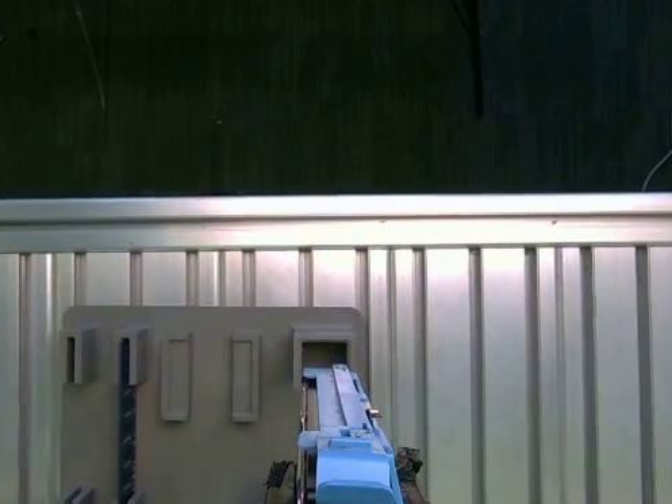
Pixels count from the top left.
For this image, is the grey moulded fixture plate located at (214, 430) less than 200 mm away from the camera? No.
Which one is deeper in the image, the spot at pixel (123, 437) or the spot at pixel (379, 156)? Measured from the camera, the farther of the spot at pixel (379, 156) and the spot at pixel (123, 437) is the spot at pixel (379, 156).
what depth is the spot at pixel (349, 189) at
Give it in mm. The camera's distance to the spot at pixel (349, 189) comes out to 1205 mm.
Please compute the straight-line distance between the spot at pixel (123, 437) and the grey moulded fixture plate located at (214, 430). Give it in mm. The actual distance between the spot at pixel (123, 437) and the grey moulded fixture plate located at (214, 430) is close to 58 mm.
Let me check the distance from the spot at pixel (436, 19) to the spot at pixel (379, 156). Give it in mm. The straight-line distance between the spot at pixel (436, 19) and the spot at pixel (379, 156) is 342 mm.
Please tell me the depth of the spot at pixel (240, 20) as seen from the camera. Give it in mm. The spot at pixel (240, 20) has a depth from the camera of 1206 mm.
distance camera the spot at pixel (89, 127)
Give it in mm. The camera is separated from the spot at pixel (89, 127) by 1175 mm.
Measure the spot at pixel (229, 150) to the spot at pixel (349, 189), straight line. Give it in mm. From the spot at pixel (229, 150) to the spot at pixel (349, 189) it is 283 mm.
